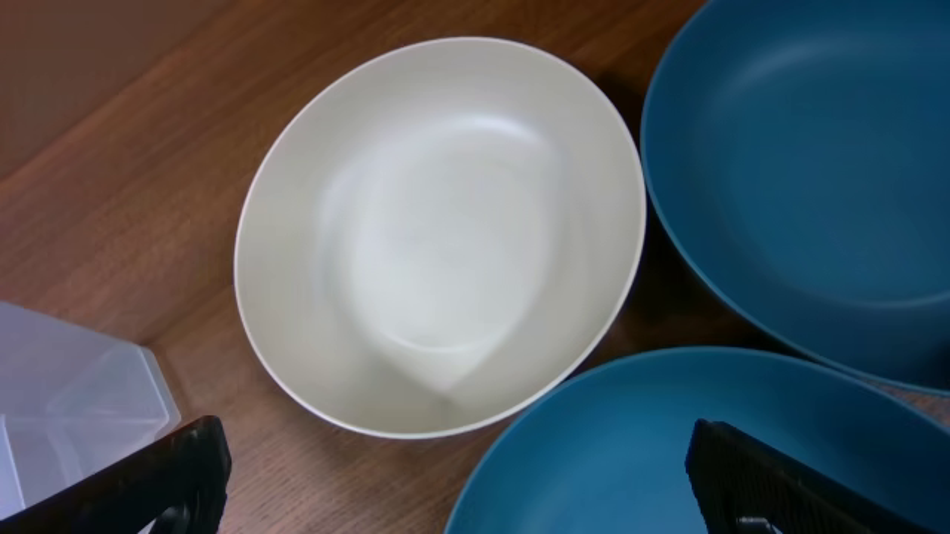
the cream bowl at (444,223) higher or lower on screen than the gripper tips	higher
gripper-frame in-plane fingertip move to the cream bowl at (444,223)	left 1.6 centimetres, down 2.1 centimetres
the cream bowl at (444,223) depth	27.6 centimetres
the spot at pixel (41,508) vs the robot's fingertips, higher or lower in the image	lower
